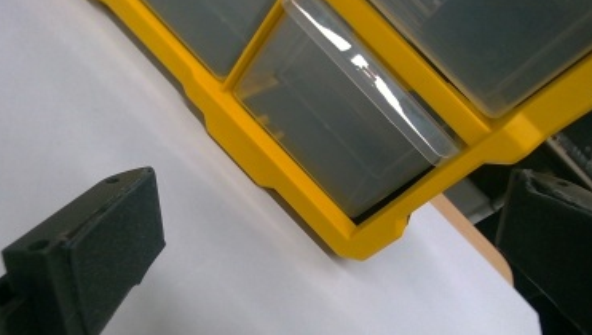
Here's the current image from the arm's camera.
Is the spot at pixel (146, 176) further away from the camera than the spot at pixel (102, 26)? no
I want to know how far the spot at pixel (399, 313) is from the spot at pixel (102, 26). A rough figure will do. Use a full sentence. Between the spot at pixel (399, 313) and the spot at pixel (102, 26), the distance is 27 cm.
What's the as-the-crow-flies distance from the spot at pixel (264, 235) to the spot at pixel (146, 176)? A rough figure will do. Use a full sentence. The spot at pixel (146, 176) lies at a distance from the spot at pixel (264, 235) of about 12 cm.
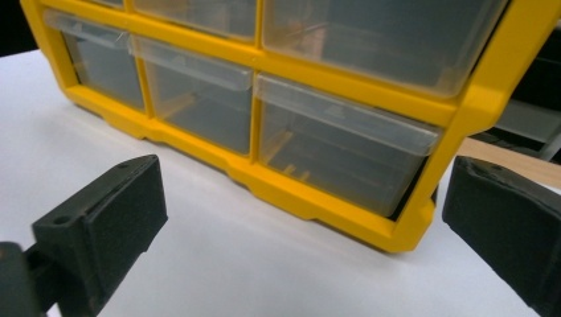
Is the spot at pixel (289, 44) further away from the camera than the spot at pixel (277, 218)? no
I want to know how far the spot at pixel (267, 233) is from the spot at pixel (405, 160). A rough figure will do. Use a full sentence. Between the spot at pixel (267, 233) and the spot at pixel (405, 160), the distance is 11 cm.
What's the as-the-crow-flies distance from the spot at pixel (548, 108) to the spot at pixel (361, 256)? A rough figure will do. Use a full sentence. The spot at pixel (361, 256) lies at a distance from the spot at pixel (548, 108) of about 145 cm.
